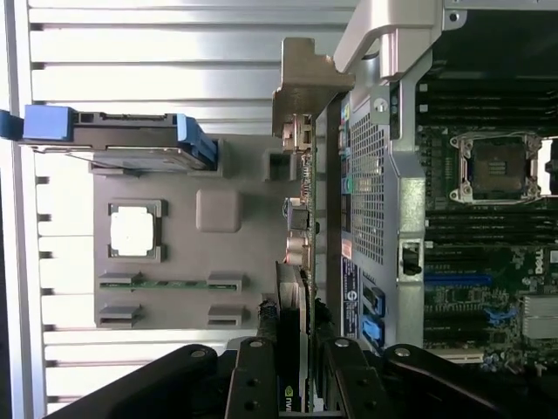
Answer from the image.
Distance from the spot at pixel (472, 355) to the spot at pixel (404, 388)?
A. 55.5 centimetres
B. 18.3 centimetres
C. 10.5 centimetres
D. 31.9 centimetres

D

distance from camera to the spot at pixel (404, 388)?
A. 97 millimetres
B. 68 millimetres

A

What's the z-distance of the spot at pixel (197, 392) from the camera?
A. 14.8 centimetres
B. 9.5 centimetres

B

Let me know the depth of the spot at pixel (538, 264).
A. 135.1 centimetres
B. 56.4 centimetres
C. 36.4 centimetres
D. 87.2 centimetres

C

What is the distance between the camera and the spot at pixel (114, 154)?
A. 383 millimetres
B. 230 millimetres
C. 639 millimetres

B

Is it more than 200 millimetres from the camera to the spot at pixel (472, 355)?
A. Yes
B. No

A

